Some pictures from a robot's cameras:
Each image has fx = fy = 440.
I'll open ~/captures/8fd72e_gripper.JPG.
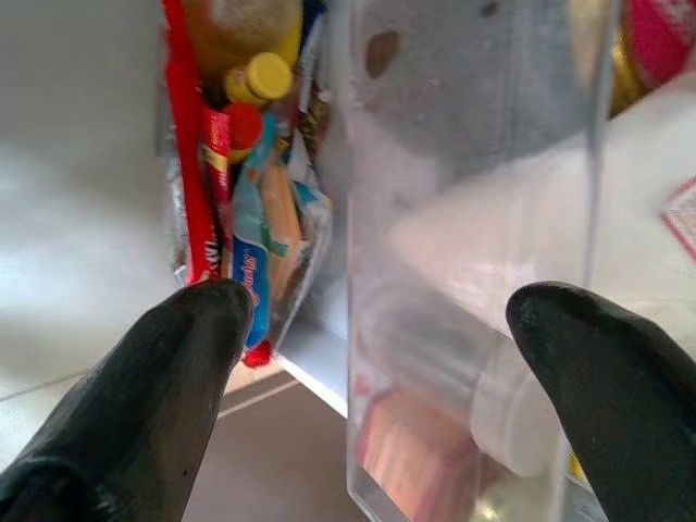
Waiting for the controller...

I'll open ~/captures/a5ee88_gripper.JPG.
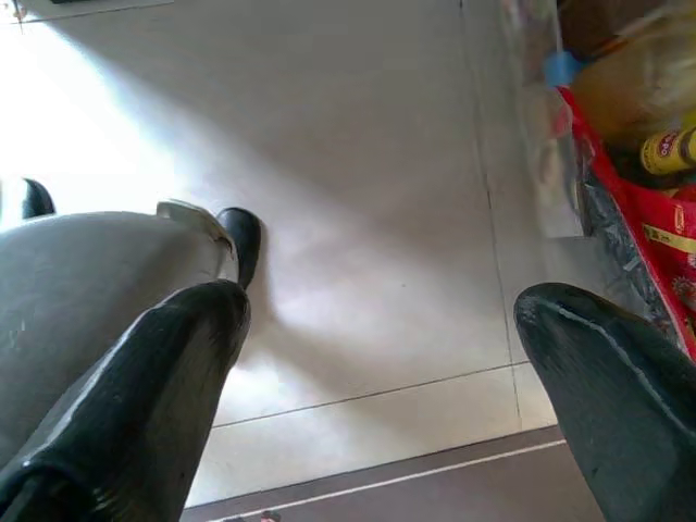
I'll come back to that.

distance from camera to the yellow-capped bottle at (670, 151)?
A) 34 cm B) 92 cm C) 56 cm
A)
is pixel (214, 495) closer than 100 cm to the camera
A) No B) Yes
B)
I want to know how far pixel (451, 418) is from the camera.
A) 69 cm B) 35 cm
A)
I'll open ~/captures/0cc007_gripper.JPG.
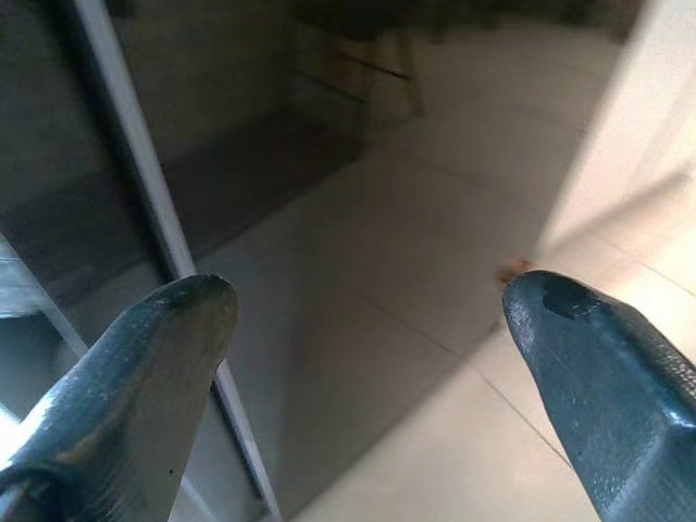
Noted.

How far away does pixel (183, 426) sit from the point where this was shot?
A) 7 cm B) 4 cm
A)
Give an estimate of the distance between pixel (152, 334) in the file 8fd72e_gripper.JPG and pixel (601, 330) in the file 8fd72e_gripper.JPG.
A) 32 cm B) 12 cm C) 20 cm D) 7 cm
D)
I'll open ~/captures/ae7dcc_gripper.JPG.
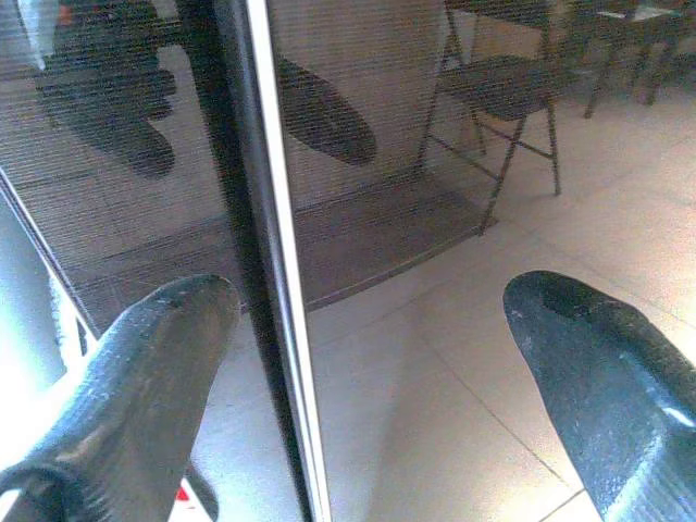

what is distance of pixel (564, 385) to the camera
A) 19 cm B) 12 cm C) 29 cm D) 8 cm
D)
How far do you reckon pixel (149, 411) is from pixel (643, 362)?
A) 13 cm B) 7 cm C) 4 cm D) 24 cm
B)
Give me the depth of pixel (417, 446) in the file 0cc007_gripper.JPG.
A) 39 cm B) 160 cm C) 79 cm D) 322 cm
C)
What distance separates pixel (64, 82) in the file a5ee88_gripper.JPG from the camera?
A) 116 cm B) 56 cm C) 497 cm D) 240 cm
B)
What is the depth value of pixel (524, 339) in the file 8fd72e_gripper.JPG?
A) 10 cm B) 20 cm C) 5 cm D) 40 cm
A)
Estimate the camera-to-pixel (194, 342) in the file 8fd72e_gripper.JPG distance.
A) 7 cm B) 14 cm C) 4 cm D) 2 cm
A)
